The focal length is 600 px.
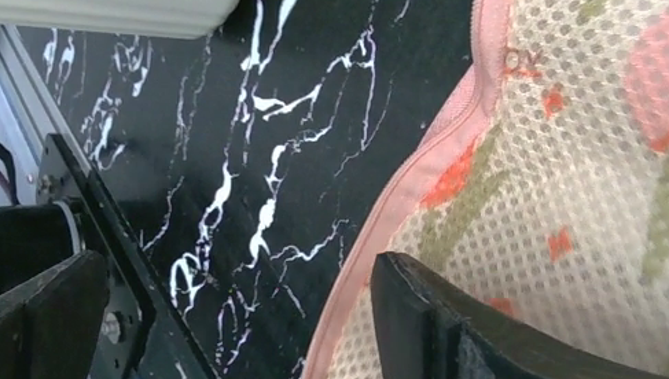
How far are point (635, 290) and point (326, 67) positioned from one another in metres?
0.132

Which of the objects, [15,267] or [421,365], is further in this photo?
[15,267]

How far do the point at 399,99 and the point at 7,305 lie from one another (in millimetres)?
136

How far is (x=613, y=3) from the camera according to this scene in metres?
0.121

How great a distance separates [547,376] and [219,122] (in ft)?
0.734

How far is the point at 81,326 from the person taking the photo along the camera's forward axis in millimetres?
120

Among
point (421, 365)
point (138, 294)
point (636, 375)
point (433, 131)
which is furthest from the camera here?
point (138, 294)

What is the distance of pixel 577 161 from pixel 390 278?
0.154 ft

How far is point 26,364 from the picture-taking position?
0.089 metres

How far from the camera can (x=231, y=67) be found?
10.42 inches

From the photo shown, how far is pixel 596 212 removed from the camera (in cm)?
13.0

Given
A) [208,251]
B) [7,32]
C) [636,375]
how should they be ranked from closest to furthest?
[636,375] < [208,251] < [7,32]

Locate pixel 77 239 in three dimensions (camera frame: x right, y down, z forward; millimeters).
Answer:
(-166, 32, 368)

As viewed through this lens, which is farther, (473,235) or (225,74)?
(225,74)

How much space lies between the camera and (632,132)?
0.405 ft

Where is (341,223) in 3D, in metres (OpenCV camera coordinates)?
(0.002, 0.012, 0.218)

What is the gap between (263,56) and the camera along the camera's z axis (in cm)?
24.8

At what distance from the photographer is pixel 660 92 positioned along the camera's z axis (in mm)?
118

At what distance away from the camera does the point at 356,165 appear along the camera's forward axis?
211 millimetres

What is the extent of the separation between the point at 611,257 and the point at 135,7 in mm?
183

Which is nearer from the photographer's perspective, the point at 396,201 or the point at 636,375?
the point at 636,375

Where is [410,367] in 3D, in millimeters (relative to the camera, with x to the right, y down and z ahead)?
(14, 33, 113)

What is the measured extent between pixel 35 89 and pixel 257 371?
1.156 feet
